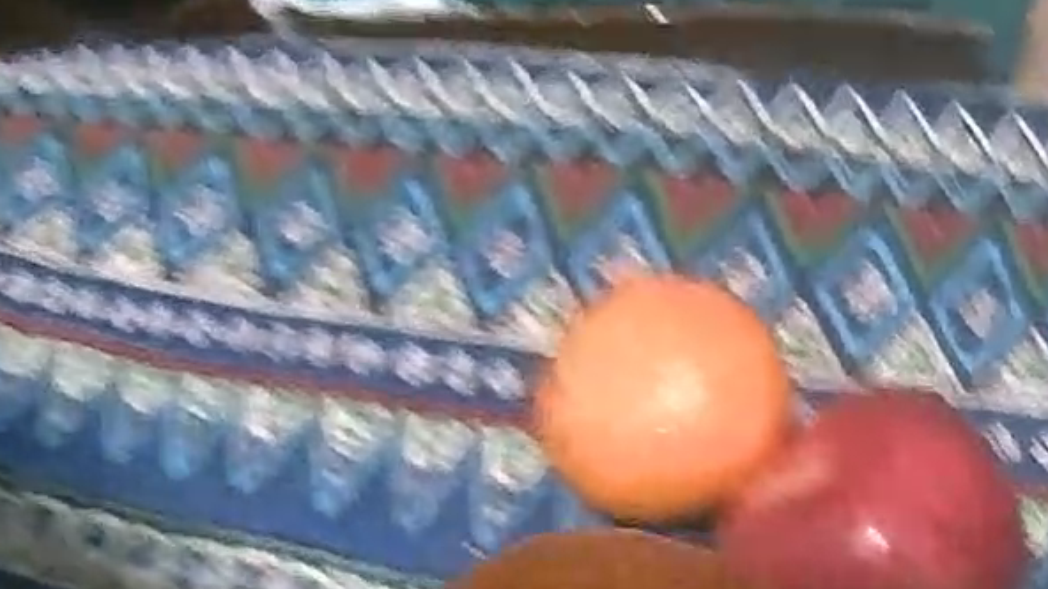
Width-wise, the orange at [666, 388] comes in at 6.1 cm.
The cloth at [146, 365] lies at roughly 32.5 cm from the camera.
The image puts the orange at [666, 388] at a depth of 25.6 cm.
